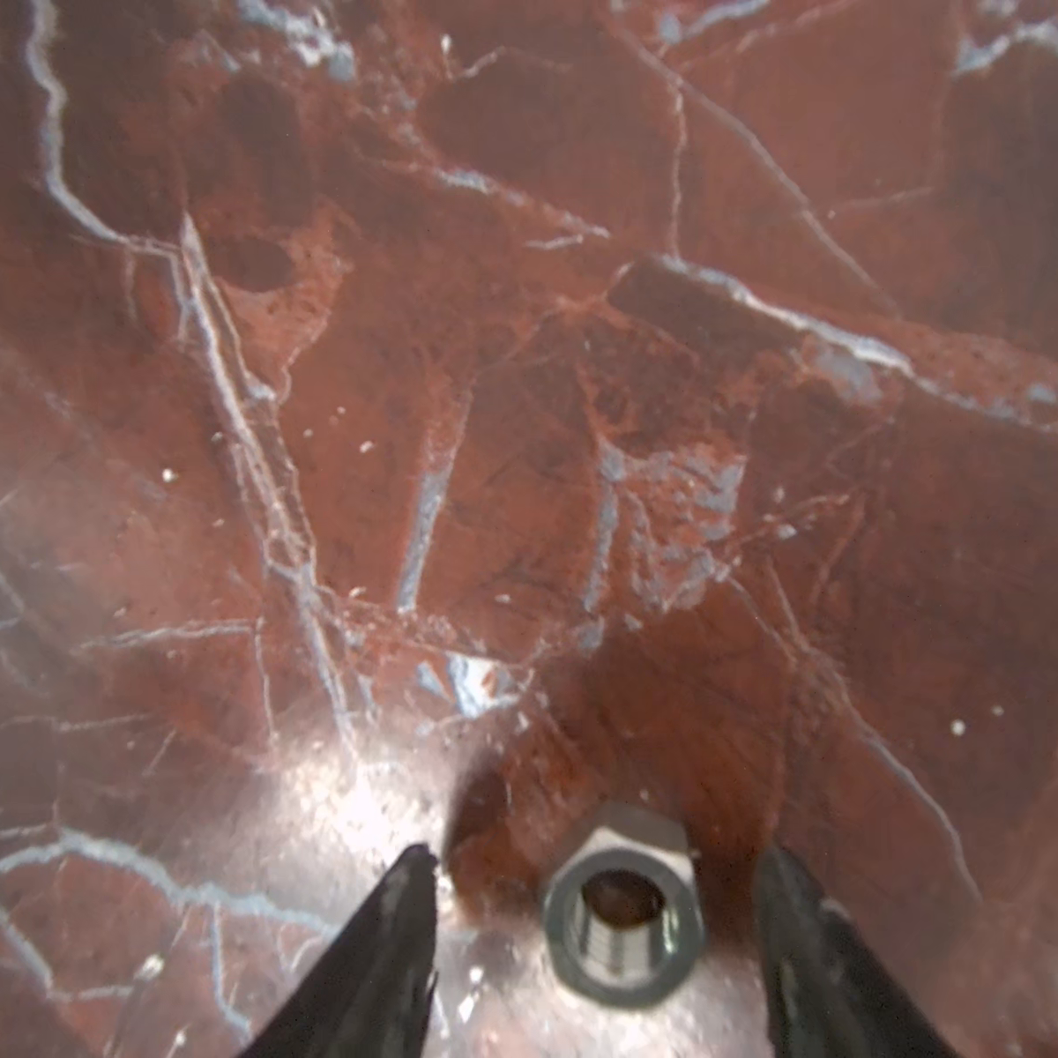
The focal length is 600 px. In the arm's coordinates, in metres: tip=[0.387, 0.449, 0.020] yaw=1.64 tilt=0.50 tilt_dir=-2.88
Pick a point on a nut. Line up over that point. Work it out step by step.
Nut: at (620, 915)
Where the gripper would land: (598, 870)
Error right in the picture ≈ 0.003 m
Error up in the picture ≈ -0.009 m
Picture right, in the arm's axes = (cos(yaw), sin(yaw)) = (cos(1.64), sin(1.64)) = (-0.069, 0.998)
Picture up, in the arm's axes = (-sin(yaw), cos(yaw)) = (-0.998, -0.069)
Move = error right × picture right + error up × picture up = 0.003 × (-0.069, 0.998) + (-0.009) × (-0.998, -0.069) = (0.009, 0.004) m
New position = tip + move = (0.387, 0.449) + (0.009, 0.004) = (0.396, 0.453) m
Length of the move = √(0.009² + 0.004²) = 0.010 m
Lined up already (within 0.02 m)? 0.010 < 0.02, so yes
